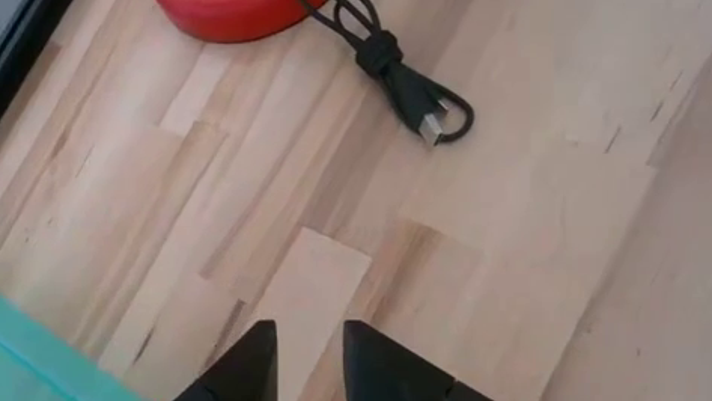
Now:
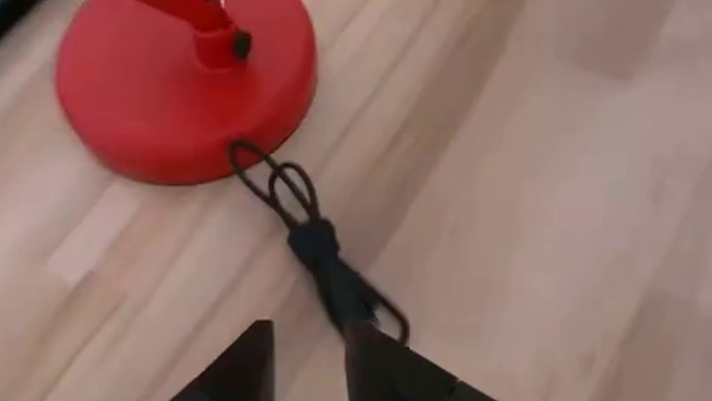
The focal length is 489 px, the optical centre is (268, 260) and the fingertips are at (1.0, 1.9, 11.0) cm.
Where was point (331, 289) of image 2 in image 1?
[399, 90]
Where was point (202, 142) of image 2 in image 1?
out of view
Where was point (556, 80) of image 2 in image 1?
out of view
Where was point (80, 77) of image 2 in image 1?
out of view
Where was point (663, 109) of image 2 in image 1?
out of view
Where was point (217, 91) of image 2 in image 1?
out of view
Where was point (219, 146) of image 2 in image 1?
out of view
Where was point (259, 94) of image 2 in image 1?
out of view
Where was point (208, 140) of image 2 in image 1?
out of view
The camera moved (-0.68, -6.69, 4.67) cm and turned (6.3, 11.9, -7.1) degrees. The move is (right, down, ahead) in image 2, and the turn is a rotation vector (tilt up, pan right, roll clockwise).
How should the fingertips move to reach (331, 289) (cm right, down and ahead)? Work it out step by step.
Same point in image 1: (399, 90)
Lens distortion: small
With the camera's turn undone = (399, 90) rotated by (-6.3, -11.9, 7.1) degrees = (308, 163)
Parallax in y = 163 - 289 = -126 px
Pixels from centre = 163 - 260 = -97 px
Depth = (focal length * move down - pixels from centre * move ahead) / parallax = (489 * (-6.69) - (-97) * 4.67) / (-126) = (-3271.41 - (-452.99)) / (-126) = -2818.42 / (-126) = 22.4 cm
Right of the camera = (x - centre x) * depth / focal length = (331 - 268) * 22.4 / 489 = 2.9 cm
Down from the camera = (y - centre y) * depth / focal length = (289 - 260) * 22.4 / 489 = 1.3 cm
Offset = (right, down, depth) - fingertips = (2.9, 1.3, 22.4) - (1.0, 1.9, 11.0) = (1.9, -0.6, 11.4) cm
Between the fingers? no
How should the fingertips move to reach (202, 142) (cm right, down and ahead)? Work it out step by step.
Same point in image 1: out of view, so can't triangulate
Depth by eye ~ 24.0 cm
Right of the camera = (x - centre x) * depth / focal length = (202 - 268) * 24.0 / 489 = -3.2 cm
Down from the camera = (y - centre y) * depth / focal length = (142 - 260) * 24.0 / 489 = -5.8 cm
Offset = (right, down, depth) - fingertips = (-3.2, -5.8, 24.0) - (1.0, 1.9, 11.0) = (-4.2, -7.7, 13.0) cm
Between the fingers? no
